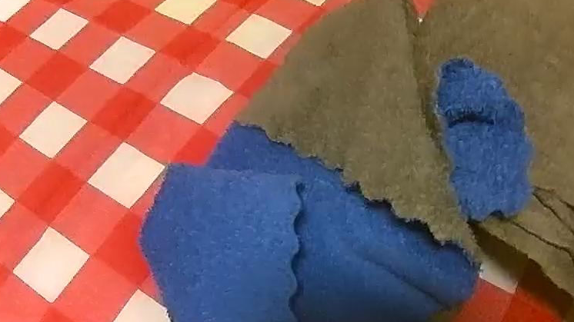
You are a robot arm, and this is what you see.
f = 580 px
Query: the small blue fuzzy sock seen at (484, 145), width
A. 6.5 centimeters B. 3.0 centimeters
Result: B
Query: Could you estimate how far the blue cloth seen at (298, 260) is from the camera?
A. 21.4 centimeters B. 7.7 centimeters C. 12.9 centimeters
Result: A
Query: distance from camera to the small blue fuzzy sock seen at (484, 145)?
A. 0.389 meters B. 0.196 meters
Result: B
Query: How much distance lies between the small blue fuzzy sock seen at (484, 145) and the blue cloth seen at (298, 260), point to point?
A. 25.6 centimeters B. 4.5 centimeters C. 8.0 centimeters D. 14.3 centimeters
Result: C
